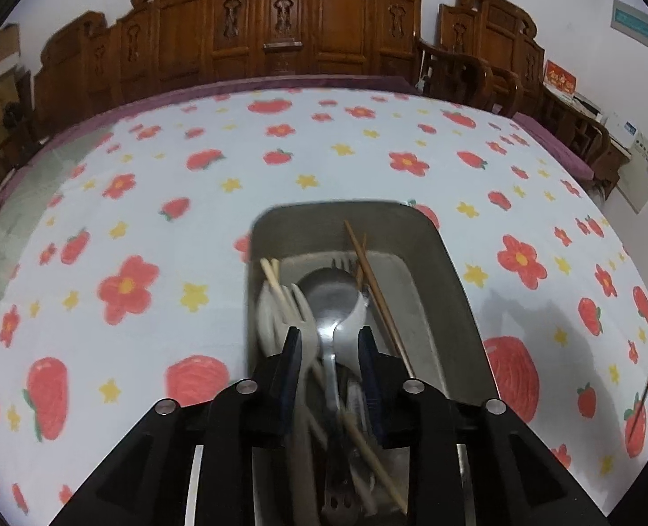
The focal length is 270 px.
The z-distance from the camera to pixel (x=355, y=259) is 21.3 cm.
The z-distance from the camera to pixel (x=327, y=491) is 11.2 cm.
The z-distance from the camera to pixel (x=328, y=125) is 37.6 cm.
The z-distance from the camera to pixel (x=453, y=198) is 28.4 cm.
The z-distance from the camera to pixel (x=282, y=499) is 10.4 cm.
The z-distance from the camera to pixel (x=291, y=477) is 11.1 cm.
